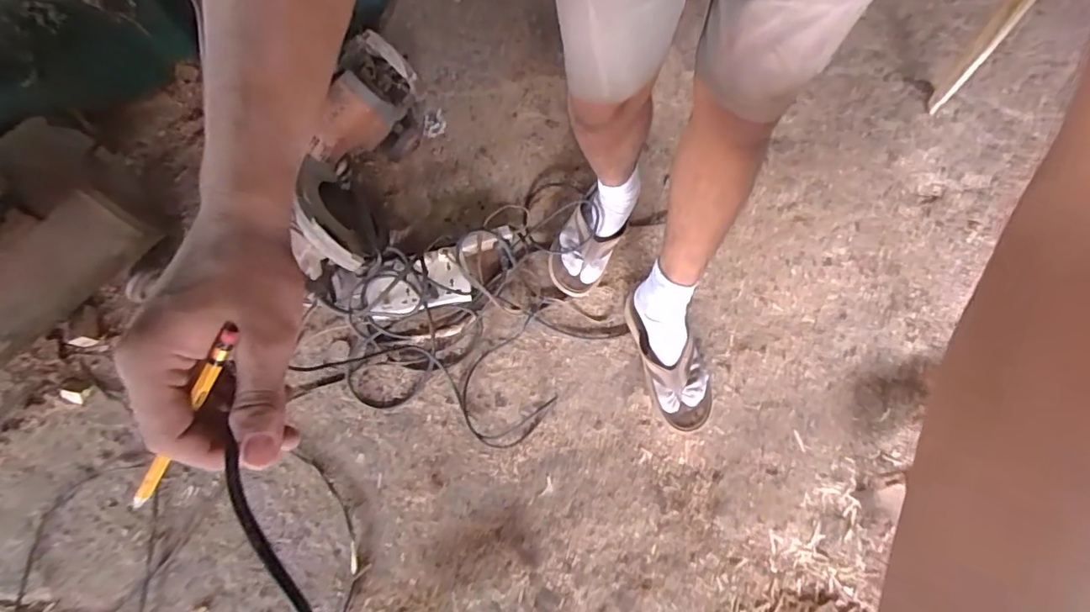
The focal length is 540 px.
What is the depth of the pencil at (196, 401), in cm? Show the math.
Edges: (233, 326), (138, 507)
Physical size across the line of sight ~ 10.1 cm
Apparent size = sqrt((233 - 138)**2 + (507 - 326)**2) = 204 px
Depth = focal length * physical size / apparent size = 540 * 10.1 / 204 = 26.7 cm
